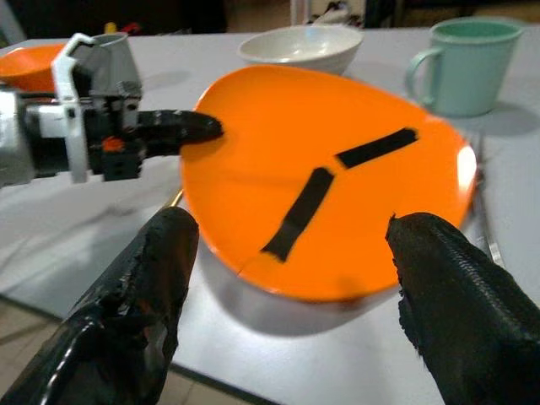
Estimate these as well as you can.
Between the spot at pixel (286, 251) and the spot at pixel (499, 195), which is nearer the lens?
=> The spot at pixel (286, 251)
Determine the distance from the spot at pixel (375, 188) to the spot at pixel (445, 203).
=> 5.1 centimeters
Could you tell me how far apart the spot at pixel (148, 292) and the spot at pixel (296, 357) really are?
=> 15.5 centimeters
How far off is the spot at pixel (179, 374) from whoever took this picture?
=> 20.4 centimeters
